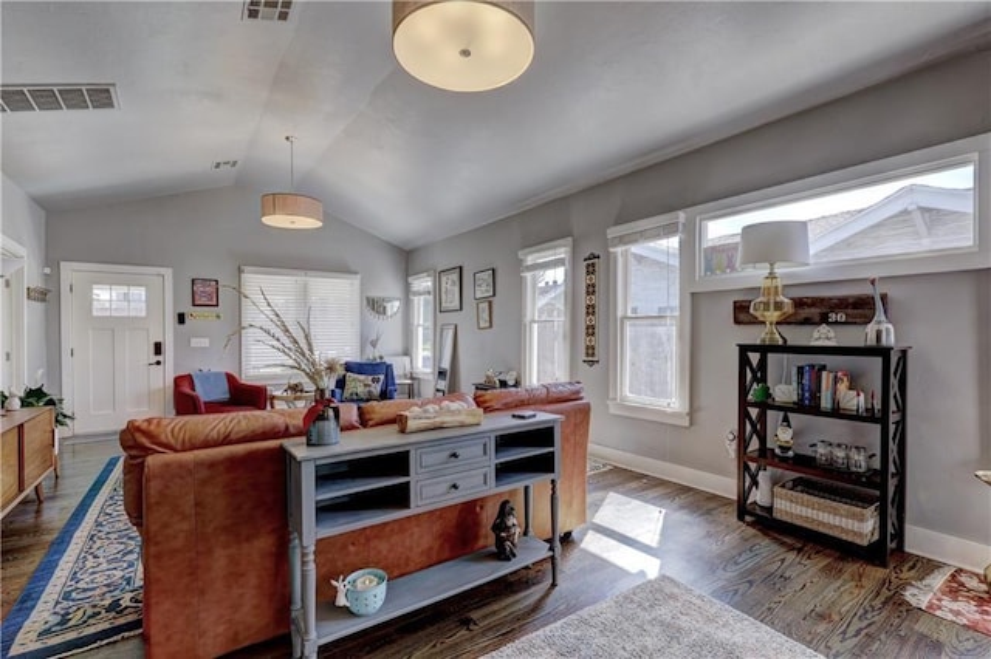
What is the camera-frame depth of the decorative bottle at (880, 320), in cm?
263.9
